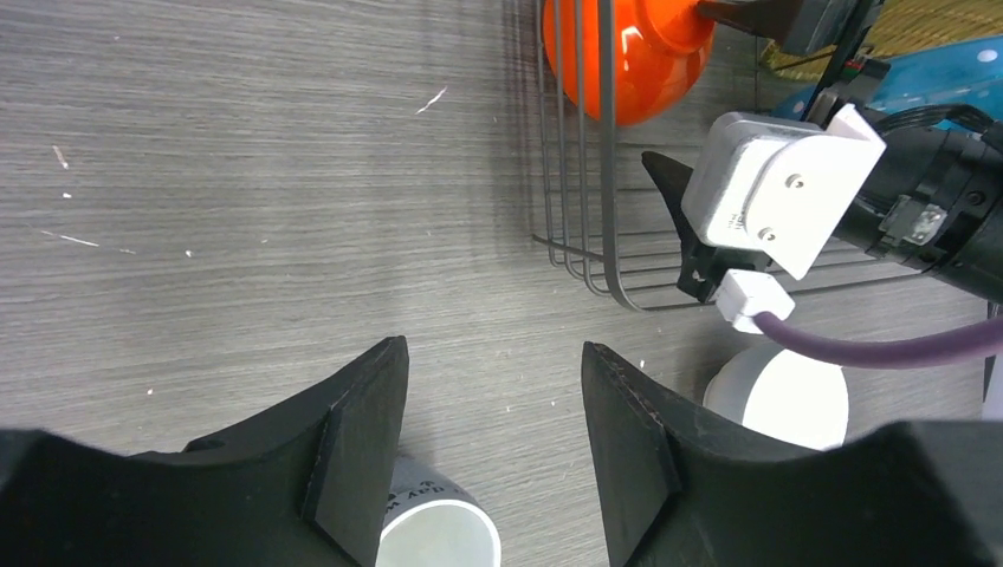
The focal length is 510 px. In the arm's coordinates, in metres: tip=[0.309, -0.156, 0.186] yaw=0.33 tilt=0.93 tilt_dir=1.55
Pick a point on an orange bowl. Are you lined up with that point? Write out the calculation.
Orange bowl: at (662, 32)
Where the gripper would land, going straight down: (374, 312)
Error right in the picture ≈ 0.137 m
Error up in the picture ≈ 0.153 m
Picture right, in the arm's axes = (cos(yaw), sin(yaw)) = (cos(0.33), sin(0.33)) = (0.946, 0.324)
Picture up, in the arm's axes = (-sin(yaw), cos(yaw)) = (-0.324, 0.946)
Move = error right × picture right + error up × picture up = 0.137 × (0.946, 0.324) + 0.153 × (-0.324, 0.946) = (0.080, 0.189) m
New position = tip + move = (0.309, -0.156) + (0.080, 0.189) = (0.389, 0.033) m
Distance to move = √(0.080² + 0.189²) = 0.205 m
Lined up (within 0.02 m)? 0.205 ≥ 0.02, so no
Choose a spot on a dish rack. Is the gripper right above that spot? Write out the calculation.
Dish rack: at (607, 235)
Where the gripper would land, going straight down: (374, 312)
Error right in the picture ≈ 0.086 m
Error up in the picture ≈ 0.039 m
Picture right, in the arm's axes = (cos(yaw), sin(yaw)) = (cos(0.33), sin(0.33)) = (0.946, 0.324)
Picture up, in the arm's axes = (-sin(yaw), cos(yaw)) = (-0.324, 0.946)
Move = error right × picture right + error up × picture up = 0.086 × (0.946, 0.324) + 0.039 × (-0.324, 0.946) = (0.069, 0.065) m
New position = tip + move = (0.309, -0.156) + (0.069, 0.065) = (0.378, -0.091) m
Distance to move = √(0.069² + 0.065²) = 0.095 m
Lined up (within 0.02 m)? 0.095 ≥ 0.02, so no
